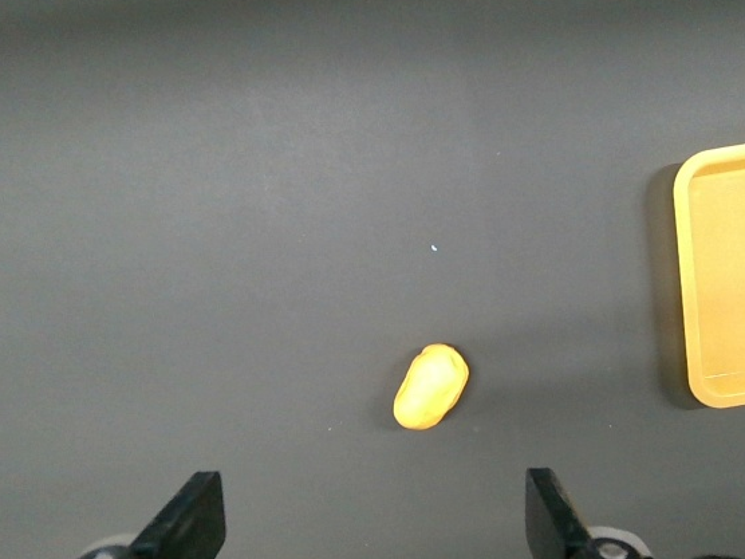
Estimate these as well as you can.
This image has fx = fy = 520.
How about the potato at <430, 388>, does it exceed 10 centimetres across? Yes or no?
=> no
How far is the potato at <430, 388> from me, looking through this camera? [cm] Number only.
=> 50.5
